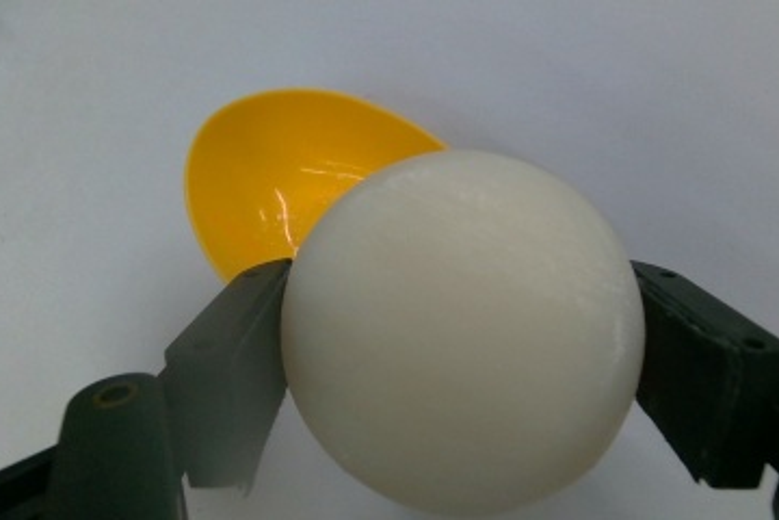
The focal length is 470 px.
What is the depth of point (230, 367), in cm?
6.6
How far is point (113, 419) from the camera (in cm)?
5.8
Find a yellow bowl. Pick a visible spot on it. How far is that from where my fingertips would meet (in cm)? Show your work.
Where the fingertips would meet: pixel (449, 287), depth ≈ 11.2 cm
Yellow bowl: pixel (293, 144), depth ≈ 16.9 cm
Ahead = object depth - fingertip depth = 16.9 - 11.2 = 5.7 cm
Right of the fingertips ≈ -5.2 cm
Down from the fingertips ≈ -4.8 cm
Straight-line distance = sqrt(ahead^2 + right^2 + down^2) = sqrt(5.7^2 + (-5.2)^2 + (-4.8)^2) = 9.1 cm
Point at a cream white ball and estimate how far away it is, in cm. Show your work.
Location: (461, 308)
Edge pixels: (282, 333), (643, 333)
Span in pixels = 643 - 282 = 361 px
Actual span ≈ 6.3 cm
Distance = focal length * actual span / span in pixels = 470 * 6.3 / 361 = 8.2 cm
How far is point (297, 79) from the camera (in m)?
0.228
